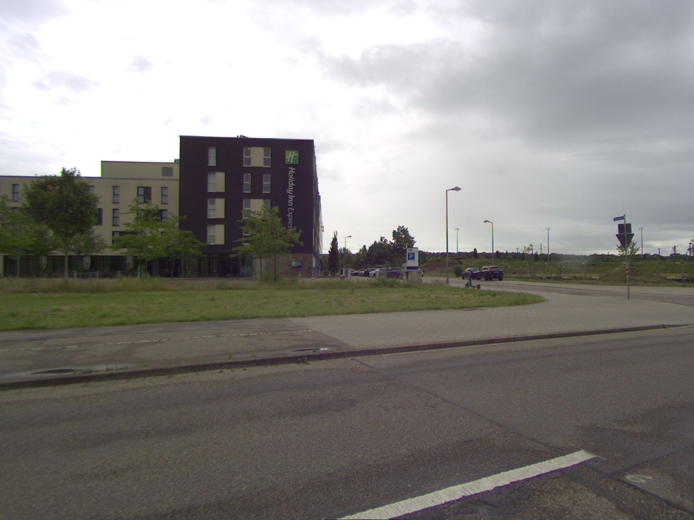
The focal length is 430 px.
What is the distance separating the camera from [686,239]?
5623 cm

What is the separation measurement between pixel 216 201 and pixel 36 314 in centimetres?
4239

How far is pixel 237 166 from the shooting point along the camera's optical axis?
169ft

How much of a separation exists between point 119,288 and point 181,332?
17068 millimetres

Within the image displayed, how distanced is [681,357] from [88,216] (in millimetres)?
24173

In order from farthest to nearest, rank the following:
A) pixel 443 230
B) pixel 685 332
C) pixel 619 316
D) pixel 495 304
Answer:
pixel 443 230, pixel 495 304, pixel 619 316, pixel 685 332

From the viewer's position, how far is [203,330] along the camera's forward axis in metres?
8.02

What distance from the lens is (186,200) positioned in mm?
51095

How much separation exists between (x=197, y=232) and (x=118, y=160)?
2225cm

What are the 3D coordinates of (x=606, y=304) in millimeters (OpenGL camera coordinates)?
(8177, -1357, -13088)

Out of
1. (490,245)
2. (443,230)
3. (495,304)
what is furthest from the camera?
(490,245)

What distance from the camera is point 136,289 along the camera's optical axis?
71.8ft

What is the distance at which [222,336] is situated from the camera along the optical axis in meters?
7.37

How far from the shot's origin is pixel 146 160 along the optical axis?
208ft

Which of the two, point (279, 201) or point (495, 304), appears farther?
point (279, 201)

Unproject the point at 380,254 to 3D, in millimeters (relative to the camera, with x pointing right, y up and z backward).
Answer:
(4917, 821, -61504)

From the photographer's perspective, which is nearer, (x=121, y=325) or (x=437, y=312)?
(x=121, y=325)

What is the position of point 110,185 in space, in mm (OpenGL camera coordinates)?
(-32497, 9865, -60570)

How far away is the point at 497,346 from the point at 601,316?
16.0 feet

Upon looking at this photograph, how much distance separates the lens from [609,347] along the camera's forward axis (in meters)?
6.82

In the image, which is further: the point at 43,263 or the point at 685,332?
the point at 43,263

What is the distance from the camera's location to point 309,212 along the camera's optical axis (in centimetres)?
5184

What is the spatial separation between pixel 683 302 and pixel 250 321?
1460 centimetres
